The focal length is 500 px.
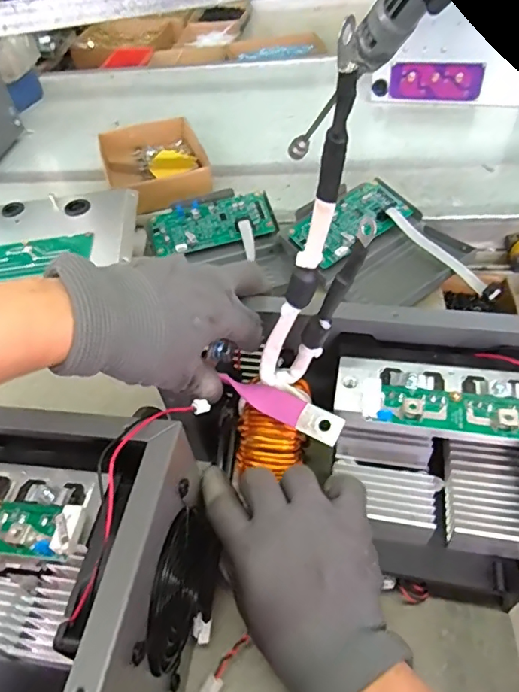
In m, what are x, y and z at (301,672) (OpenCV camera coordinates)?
(0.022, 0.166, 0.254)

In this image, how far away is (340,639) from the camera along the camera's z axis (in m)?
0.254

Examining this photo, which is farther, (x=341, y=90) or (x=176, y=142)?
(x=176, y=142)

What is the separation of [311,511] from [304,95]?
31.73 inches

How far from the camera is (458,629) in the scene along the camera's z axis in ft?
1.081

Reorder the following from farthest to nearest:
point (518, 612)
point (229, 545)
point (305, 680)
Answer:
point (518, 612) > point (229, 545) > point (305, 680)

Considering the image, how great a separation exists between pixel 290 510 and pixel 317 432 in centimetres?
4.9

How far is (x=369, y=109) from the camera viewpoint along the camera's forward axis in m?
0.838

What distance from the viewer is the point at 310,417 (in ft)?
1.025

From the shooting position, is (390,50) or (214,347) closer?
(214,347)

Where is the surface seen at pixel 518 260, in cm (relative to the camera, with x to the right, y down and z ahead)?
(30.5, -10.1, 58.9)

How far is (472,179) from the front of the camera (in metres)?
0.662

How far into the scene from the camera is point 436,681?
0.314m

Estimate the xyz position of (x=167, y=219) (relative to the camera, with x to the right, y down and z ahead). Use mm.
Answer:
(-110, -151, 596)

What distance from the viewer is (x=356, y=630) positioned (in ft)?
0.860

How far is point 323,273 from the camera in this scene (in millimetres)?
547

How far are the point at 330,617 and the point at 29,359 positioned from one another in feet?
0.651

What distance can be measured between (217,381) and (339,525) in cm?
11.7

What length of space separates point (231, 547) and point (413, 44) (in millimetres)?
783

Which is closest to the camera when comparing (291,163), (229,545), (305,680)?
(305,680)

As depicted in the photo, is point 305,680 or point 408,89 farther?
point 408,89

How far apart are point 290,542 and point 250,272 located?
166 millimetres

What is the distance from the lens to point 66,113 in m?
0.930
